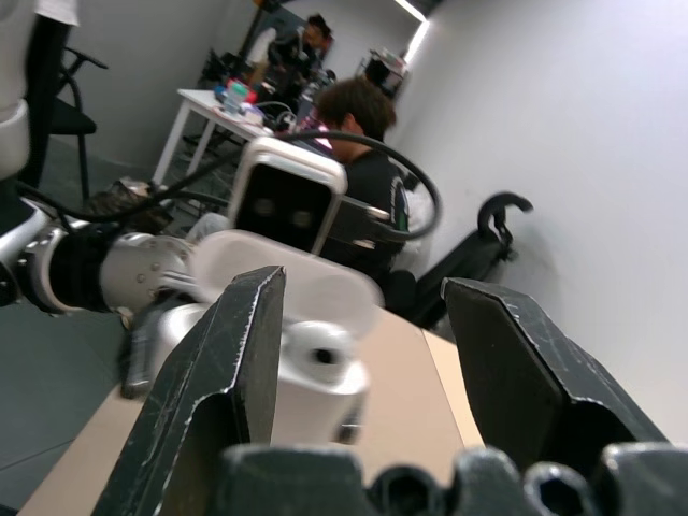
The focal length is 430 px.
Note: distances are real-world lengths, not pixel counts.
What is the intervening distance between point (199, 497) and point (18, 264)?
296 millimetres

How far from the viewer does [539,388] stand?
0.212ft

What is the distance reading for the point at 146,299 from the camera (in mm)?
276

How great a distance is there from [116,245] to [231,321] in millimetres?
252

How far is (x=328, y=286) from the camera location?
6.78 inches

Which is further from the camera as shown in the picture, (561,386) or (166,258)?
(166,258)

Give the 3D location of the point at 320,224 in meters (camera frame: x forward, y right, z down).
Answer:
(0.203, -0.008, -0.016)

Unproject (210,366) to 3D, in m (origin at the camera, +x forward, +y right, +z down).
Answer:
(0.063, -0.019, 0.016)

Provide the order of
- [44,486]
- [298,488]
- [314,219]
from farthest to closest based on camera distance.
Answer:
[44,486]
[314,219]
[298,488]

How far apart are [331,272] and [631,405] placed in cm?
12.3

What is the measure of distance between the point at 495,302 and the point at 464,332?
0.017 m

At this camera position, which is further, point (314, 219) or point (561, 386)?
point (314, 219)

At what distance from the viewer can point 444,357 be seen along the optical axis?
2.352 ft

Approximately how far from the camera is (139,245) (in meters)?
0.280

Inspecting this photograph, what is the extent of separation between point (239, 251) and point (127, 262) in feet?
0.473

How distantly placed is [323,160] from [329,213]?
0.025 metres

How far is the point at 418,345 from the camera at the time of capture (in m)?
0.711

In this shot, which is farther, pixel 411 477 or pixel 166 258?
pixel 166 258

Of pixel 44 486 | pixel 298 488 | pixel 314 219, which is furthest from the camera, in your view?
pixel 44 486

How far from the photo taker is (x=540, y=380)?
0.210 feet

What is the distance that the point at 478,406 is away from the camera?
0.281 feet

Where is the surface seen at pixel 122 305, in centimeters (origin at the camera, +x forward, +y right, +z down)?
(28.7, -14.7, 3.3)

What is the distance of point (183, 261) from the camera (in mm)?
268
